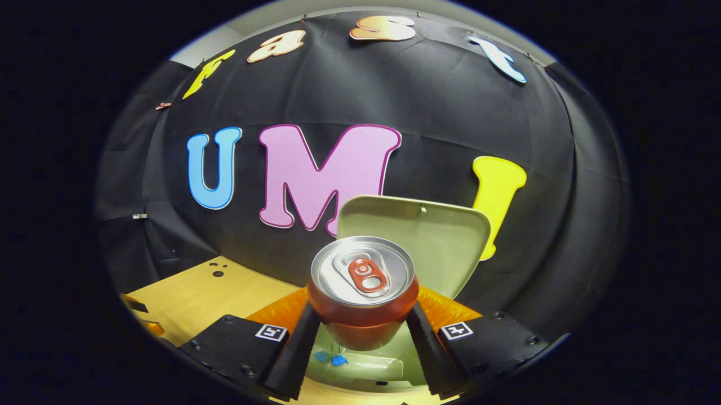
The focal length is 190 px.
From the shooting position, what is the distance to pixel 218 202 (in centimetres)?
46.4

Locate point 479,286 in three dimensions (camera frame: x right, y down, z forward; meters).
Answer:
(0.372, 0.277, 0.424)

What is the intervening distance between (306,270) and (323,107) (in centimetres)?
53.5

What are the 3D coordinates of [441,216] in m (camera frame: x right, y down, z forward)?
(0.092, 0.010, 0.189)

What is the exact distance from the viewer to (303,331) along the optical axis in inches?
2.68

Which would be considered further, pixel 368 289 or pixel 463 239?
pixel 463 239

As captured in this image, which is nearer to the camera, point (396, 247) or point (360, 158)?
point (396, 247)

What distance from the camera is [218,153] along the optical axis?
1.331ft

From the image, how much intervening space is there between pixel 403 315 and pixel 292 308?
0.068 meters

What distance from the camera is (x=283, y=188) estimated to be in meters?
0.416

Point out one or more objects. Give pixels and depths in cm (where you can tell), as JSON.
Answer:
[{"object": "bin", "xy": [366, 365]}, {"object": "can", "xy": [362, 292], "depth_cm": 7.5}, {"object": "lid", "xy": [428, 237], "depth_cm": 20.0}]

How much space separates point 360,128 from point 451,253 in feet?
1.050

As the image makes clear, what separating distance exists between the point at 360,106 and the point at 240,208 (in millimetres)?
469

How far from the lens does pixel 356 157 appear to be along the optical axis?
0.368 metres

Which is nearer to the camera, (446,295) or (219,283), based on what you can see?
(446,295)

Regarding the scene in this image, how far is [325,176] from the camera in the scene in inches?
15.37

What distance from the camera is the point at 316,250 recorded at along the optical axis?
1.556 feet

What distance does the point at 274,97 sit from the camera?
13.63 inches
